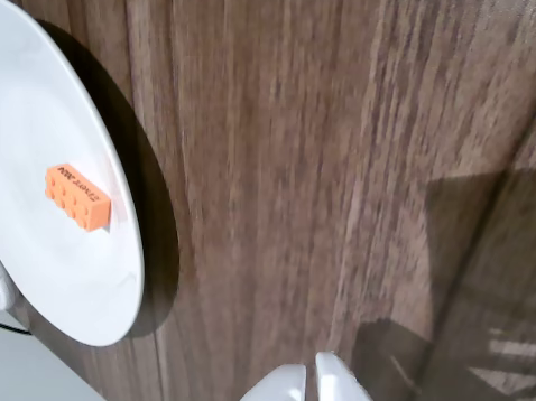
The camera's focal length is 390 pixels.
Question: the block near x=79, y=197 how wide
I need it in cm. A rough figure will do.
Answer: 2 centimeters.

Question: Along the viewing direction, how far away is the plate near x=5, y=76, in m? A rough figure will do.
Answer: 0.21 meters.

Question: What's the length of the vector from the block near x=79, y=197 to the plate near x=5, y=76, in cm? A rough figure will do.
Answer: 9 centimeters.

